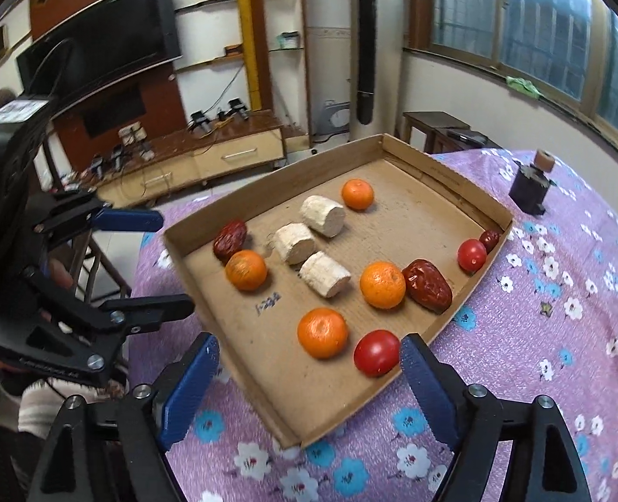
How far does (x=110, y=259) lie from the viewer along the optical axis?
1.297 m

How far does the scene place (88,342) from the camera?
86mm

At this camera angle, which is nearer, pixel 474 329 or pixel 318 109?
pixel 474 329

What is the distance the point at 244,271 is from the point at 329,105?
212.7 centimetres

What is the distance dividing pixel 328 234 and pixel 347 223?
0.106ft

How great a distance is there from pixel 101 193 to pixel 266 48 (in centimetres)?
146.6

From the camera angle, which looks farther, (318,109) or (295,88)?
(318,109)

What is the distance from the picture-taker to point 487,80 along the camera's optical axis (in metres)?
1.036

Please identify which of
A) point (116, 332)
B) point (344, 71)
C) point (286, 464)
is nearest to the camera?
point (116, 332)

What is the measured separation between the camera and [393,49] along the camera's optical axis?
1.377m

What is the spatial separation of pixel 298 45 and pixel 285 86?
0.367 meters

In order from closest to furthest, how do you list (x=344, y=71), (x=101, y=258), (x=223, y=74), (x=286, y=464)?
(x=286, y=464)
(x=101, y=258)
(x=223, y=74)
(x=344, y=71)

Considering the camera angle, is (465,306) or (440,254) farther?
(440,254)

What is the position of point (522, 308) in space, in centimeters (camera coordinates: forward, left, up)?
(19.8, -21.0, -5.3)

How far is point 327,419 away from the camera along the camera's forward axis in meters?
0.151

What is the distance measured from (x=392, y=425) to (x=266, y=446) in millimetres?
85

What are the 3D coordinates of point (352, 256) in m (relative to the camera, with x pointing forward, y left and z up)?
(0.239, -0.038, -0.005)

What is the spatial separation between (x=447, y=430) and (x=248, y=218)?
25.2 cm

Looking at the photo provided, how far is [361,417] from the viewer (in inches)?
6.00

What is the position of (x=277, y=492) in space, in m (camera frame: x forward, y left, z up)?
(0.116, 0.020, -0.148)

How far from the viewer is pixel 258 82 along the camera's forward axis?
1.616 meters

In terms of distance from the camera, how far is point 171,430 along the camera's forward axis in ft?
0.192

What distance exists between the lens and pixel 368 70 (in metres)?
1.469
